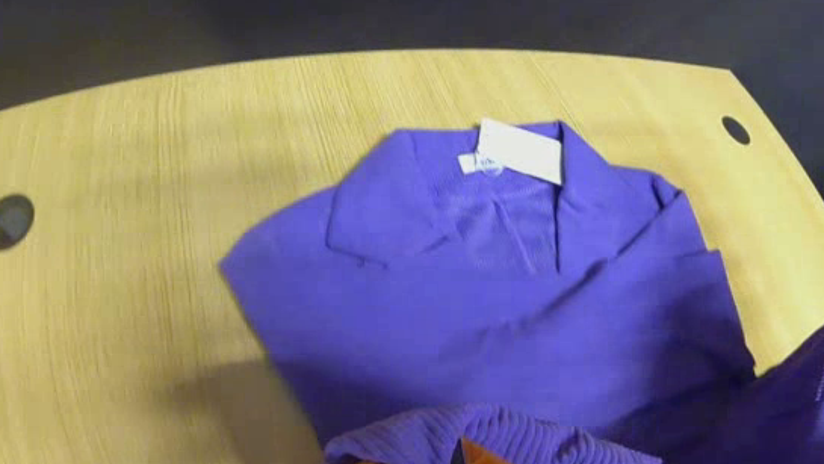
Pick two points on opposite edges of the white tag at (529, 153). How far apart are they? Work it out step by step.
Actual span ≈ 8.5 cm
Edges: (478, 136), (561, 164)
Apparent span = √((561 - 478)² + (164 - 136)²) = 88 px
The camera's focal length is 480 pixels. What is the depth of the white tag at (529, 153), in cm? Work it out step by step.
Distance from the camera = focal length × actual span / apparent span = 480 × 8.5 / 88 = 46.4 cm
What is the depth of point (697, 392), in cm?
35.7
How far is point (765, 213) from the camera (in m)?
0.521
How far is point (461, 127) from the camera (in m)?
0.456
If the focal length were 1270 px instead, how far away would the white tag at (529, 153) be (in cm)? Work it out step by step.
Distance from the camera = focal length × actual span / apparent span = 1270 × 8.5 / 88 = 122.7 cm
